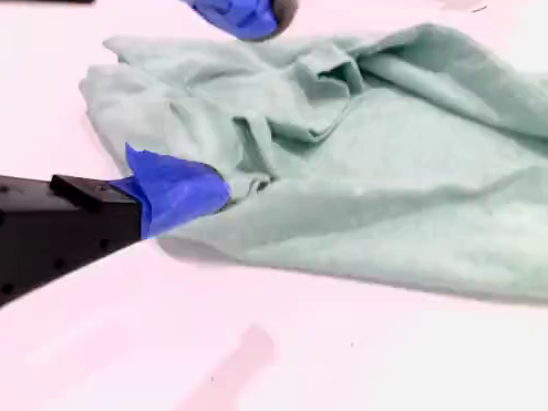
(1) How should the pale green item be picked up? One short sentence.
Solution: Pinch a raised fold and lift it gently.
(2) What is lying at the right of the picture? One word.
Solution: Cloth
(3) Pixel (265, 151) closer than pixel (320, 316)? (Y/N)
Solution: N
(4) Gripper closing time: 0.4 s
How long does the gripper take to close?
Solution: 0.4 seconds
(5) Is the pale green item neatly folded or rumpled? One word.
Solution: Rumpled
(6) camera to pixel (254, 166) longer than camera to pixel (293, 317)? (Y/N)
Solution: Y
(7) How far from the camera would you say the point near (388, 161) is? I need it in mm.
Solution: 211mm
